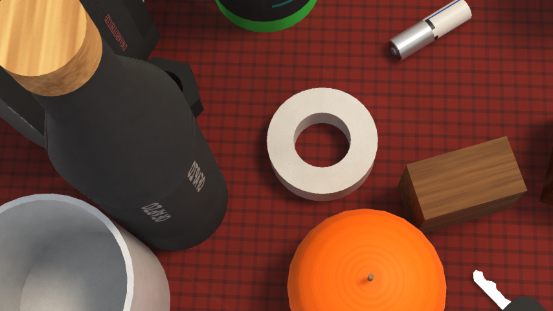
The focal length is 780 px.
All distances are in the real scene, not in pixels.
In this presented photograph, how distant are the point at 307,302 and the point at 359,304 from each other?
0.086 ft

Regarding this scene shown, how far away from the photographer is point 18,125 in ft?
1.367

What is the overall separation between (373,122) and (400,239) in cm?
8.8

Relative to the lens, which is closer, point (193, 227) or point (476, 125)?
point (193, 227)

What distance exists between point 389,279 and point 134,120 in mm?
147

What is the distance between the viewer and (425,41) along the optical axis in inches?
18.02

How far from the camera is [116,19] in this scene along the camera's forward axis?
1.353ft

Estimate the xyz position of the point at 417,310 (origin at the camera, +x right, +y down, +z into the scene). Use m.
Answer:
(0.065, 0.072, 0.363)

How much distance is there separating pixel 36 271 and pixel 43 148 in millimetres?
74

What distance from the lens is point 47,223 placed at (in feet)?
1.333

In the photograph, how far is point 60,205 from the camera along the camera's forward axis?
377 mm

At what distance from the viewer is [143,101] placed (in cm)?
28.7

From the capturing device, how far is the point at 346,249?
0.368 meters

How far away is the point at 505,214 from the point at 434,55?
10.3cm

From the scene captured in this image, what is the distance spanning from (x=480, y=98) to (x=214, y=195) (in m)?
0.170

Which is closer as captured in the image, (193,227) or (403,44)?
(193,227)

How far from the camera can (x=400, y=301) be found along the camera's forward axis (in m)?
0.360

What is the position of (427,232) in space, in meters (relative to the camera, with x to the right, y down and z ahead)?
(0.084, 0.043, 0.438)

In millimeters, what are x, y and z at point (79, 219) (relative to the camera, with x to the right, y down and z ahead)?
(-103, 34, 411)

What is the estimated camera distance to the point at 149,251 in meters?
0.428
